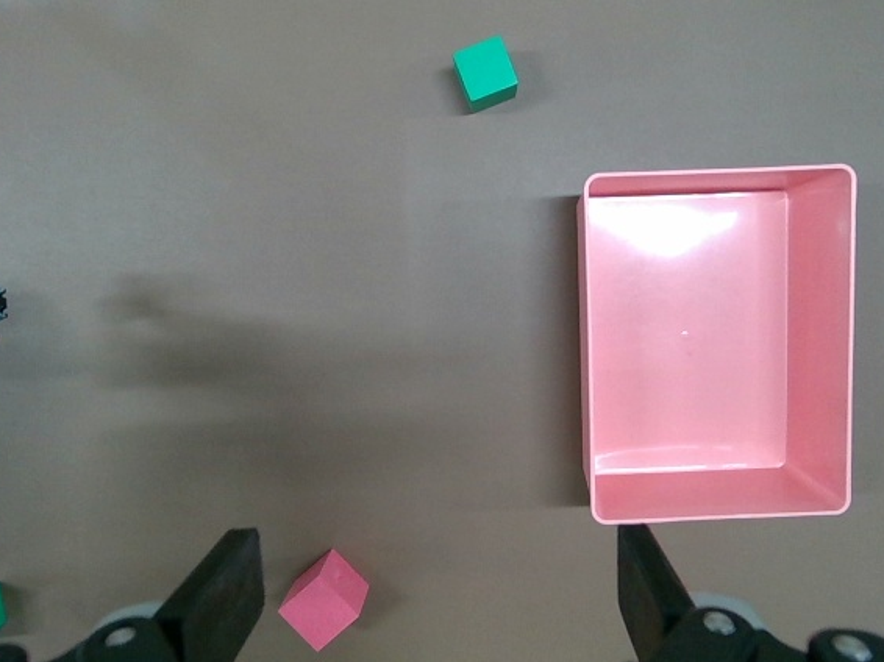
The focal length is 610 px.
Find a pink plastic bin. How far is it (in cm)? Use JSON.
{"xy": [717, 272], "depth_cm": 63.2}
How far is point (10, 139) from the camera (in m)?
0.629
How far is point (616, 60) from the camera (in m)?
0.615
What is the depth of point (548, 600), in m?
0.669
